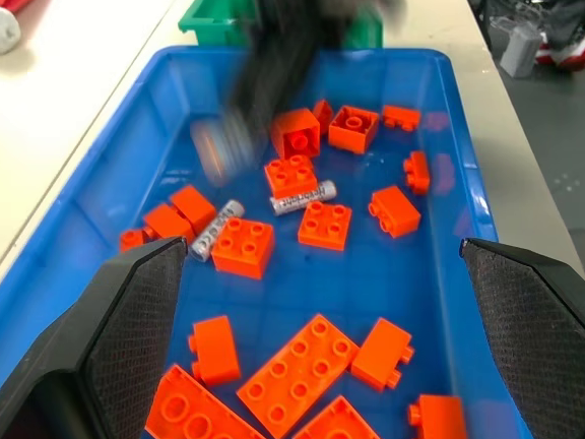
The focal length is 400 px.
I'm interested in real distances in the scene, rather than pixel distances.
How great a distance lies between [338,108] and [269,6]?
0.461 ft

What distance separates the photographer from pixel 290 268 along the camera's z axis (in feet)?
0.794

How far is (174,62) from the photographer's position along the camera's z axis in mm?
319

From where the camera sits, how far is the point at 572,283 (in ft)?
0.231

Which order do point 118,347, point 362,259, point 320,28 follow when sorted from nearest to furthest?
1. point 118,347
2. point 320,28
3. point 362,259

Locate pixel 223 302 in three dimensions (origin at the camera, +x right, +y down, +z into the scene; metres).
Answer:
(-0.040, 0.048, 0.229)

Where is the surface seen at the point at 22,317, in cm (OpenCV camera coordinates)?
(-12.7, 4.6, 18.2)

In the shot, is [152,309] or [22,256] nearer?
[152,309]

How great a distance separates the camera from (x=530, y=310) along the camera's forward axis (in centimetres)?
7.3

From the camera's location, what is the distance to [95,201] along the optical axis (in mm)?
233

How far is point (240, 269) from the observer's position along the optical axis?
0.776 ft

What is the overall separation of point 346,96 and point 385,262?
0.500ft

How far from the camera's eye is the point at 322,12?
20.7cm

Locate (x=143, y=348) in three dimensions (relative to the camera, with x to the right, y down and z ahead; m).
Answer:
(-0.027, 0.024, 0.072)

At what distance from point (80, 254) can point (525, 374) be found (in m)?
0.218

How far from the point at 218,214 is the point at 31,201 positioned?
0.149 meters

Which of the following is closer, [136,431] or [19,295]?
[136,431]

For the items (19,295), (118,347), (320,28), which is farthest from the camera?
(320,28)

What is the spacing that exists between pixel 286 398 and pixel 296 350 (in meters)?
0.024

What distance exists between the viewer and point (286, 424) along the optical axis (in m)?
0.177

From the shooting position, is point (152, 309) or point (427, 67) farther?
point (427, 67)

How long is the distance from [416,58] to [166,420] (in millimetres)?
289

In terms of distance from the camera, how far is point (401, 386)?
0.194 metres
